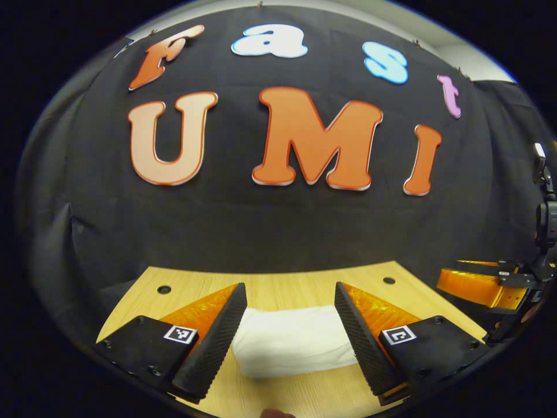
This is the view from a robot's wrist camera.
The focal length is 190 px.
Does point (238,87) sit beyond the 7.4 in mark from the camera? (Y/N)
Y
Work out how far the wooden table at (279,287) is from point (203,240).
13.7 in
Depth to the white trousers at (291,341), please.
15.4 in
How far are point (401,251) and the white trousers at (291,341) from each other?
23.4 in
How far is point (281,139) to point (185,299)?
26.4 in
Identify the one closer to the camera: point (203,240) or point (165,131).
point (165,131)
